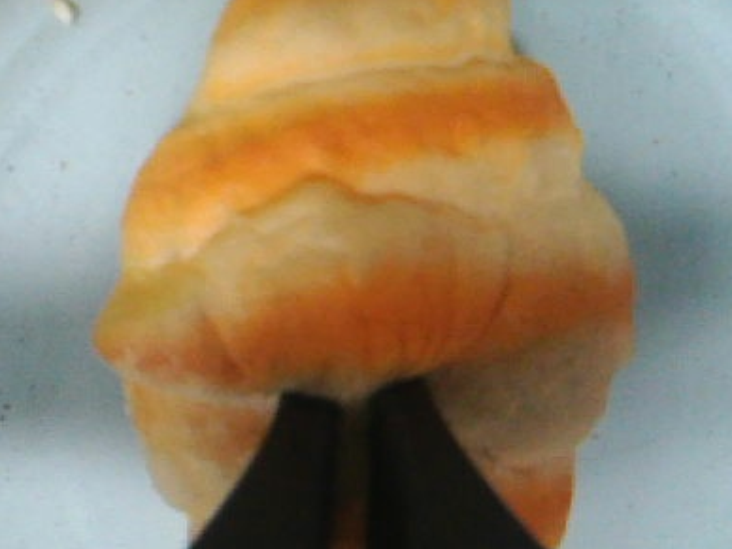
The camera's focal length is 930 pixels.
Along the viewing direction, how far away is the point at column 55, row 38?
About 13 cm.

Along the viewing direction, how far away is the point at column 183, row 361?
About 11 cm.

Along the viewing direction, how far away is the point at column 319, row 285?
About 11 cm.

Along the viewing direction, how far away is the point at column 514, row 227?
About 12 cm.

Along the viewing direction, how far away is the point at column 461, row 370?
About 12 cm.

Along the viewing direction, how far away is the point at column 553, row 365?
About 13 cm.

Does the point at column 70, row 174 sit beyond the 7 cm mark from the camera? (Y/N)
Y.

